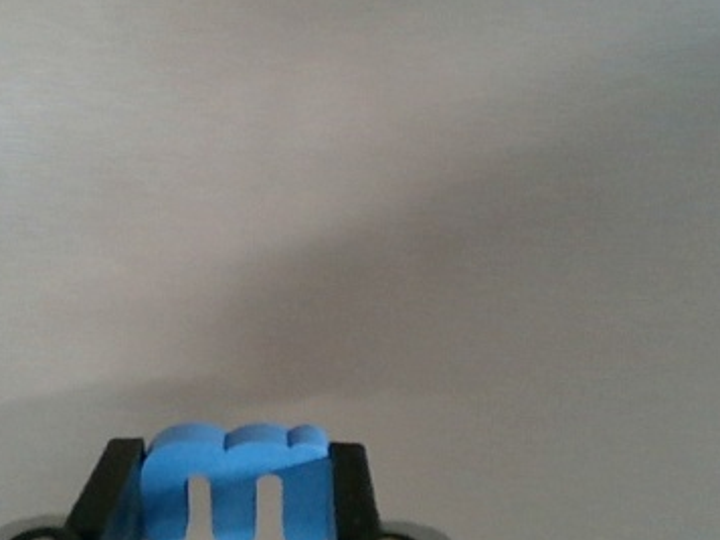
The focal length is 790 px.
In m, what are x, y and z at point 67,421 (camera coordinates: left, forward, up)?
(0.077, 0.202, -0.040)

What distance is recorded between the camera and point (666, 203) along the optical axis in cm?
20.6

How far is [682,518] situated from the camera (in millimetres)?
231

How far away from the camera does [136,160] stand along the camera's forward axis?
186mm

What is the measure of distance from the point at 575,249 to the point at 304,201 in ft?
0.231

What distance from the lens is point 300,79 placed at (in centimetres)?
18.6

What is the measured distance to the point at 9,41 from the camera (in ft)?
0.575

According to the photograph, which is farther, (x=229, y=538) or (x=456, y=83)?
(x=456, y=83)

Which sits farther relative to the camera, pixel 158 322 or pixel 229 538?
pixel 158 322

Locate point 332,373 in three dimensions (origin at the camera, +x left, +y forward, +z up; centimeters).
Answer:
(0.7, 20.7, -2.7)

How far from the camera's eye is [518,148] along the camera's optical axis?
19.7cm

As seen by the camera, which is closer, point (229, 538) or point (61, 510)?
point (229, 538)

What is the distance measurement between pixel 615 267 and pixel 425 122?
0.206ft

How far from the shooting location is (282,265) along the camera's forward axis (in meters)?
0.198

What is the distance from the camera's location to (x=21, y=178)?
0.184 meters

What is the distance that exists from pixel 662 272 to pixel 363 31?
9.9 centimetres

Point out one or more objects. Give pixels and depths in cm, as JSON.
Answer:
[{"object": "blue letter", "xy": [233, 478], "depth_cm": 14.8}]

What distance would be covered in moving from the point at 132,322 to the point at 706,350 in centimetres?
15.1
